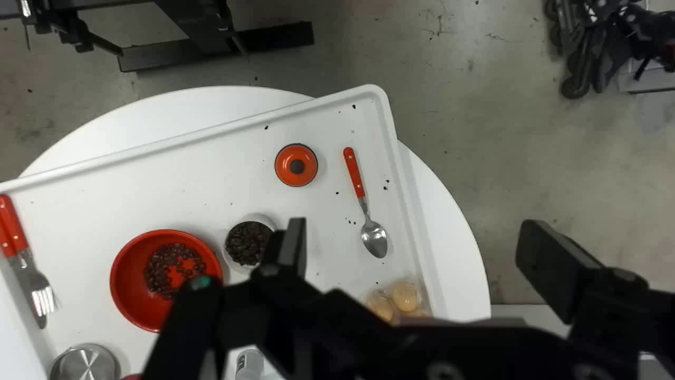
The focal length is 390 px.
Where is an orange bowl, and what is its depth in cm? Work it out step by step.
Location: (126, 277)
Edge pixels: (118, 308), (199, 239)
Apparent span = sqrt((199 - 118)**2 + (308 - 239)**2) = 106 px
True span ~ 15.9 cm
Depth = focal length * true span / apparent span = 390 * 15.9 / 106 = 58.5 cm
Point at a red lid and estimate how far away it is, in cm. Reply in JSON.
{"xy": [297, 164], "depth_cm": 60.7}
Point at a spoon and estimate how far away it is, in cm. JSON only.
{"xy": [374, 237], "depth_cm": 66.2}
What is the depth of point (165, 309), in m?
0.630
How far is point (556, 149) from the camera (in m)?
1.606
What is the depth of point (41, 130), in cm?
139.8
